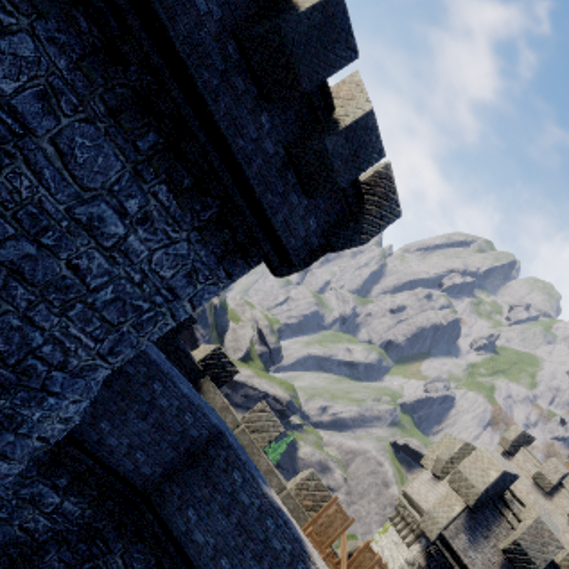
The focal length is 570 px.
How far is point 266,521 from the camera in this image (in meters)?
17.6

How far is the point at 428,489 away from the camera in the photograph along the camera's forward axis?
957 inches

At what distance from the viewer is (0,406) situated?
11755 mm

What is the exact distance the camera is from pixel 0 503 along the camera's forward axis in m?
16.5

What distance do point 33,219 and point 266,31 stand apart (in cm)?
471

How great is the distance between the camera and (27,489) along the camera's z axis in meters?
16.6

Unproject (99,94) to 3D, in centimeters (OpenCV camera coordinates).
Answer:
(-272, -292, 884)

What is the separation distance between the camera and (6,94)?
8.25 meters

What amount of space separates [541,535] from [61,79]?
21032 mm

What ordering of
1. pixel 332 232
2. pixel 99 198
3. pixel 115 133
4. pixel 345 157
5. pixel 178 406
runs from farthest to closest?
pixel 178 406 > pixel 332 232 > pixel 345 157 > pixel 99 198 > pixel 115 133

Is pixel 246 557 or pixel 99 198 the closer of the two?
pixel 99 198

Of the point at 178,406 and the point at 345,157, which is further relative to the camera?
the point at 178,406

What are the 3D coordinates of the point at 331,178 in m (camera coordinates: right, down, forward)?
(0.95, -2.13, 11.12)

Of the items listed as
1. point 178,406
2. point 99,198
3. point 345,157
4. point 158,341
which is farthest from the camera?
point 158,341

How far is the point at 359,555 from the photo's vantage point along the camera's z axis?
21.1m

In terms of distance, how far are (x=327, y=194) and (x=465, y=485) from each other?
14.4 m

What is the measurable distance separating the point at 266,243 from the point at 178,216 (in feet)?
6.48

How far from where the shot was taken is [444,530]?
21300 mm

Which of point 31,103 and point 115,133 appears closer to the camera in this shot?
point 31,103

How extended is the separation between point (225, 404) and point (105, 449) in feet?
20.0

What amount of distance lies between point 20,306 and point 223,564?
1032 centimetres

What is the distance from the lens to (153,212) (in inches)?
424

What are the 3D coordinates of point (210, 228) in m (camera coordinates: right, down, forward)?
(-1.36, -1.17, 11.52)
